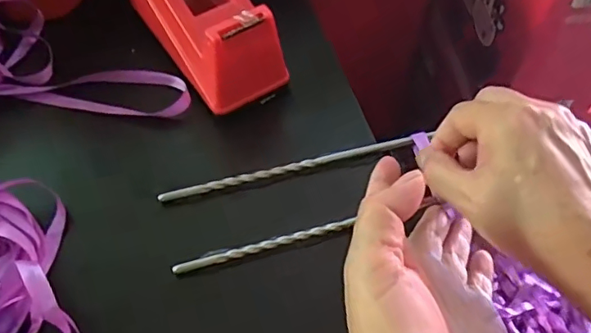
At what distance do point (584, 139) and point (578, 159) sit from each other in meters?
0.02

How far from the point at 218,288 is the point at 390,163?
0.461ft

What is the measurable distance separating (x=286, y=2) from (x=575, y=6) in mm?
237

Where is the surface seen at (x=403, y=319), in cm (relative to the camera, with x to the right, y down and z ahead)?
(4.2, 6.0, 21.0)

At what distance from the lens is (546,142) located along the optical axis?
0.854 feet

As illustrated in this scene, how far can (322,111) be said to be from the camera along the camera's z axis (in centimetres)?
45.4

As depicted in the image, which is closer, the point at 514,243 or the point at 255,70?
the point at 514,243

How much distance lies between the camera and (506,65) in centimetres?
51.7

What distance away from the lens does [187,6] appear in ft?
1.20

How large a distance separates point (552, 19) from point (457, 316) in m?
0.31

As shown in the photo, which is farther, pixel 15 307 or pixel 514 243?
pixel 15 307

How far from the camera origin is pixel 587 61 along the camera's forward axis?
500 millimetres

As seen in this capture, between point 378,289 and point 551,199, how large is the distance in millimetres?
98

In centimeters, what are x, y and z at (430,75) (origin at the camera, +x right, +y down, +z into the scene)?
(19.0, -12.7, 75.5)

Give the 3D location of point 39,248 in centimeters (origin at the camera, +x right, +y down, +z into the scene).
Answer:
(-14.9, 4.8, 31.3)

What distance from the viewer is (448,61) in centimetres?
66.4

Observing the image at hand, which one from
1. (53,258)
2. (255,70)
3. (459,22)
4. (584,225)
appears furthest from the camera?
(459,22)

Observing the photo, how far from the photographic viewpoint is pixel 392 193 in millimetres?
238

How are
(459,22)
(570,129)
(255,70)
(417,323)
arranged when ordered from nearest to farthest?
(417,323) < (570,129) < (255,70) < (459,22)

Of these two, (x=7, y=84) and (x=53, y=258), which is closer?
(x=53, y=258)

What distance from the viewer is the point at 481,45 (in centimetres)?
56.4

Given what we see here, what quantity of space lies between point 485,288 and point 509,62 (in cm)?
28.9

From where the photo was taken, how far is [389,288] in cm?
21.6
